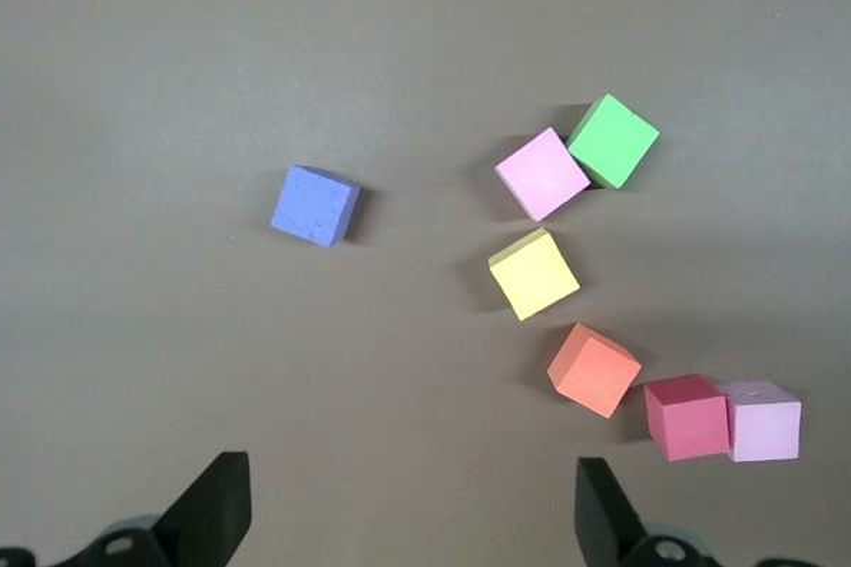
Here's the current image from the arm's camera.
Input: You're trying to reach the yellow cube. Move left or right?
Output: right
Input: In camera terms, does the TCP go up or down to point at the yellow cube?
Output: up
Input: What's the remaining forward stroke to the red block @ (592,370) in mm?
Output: approx. 363 millimeters
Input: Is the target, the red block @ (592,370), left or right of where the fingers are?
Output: right
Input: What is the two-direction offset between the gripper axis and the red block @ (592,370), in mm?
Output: right by 147 millimeters, down by 59 millimeters
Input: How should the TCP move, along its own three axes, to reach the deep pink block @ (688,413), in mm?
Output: right by 242 millimeters, down by 102 millimeters, forward by 364 millimeters
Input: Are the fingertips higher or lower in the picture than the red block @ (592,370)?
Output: lower
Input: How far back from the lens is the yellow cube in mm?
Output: approx. 515 millimeters
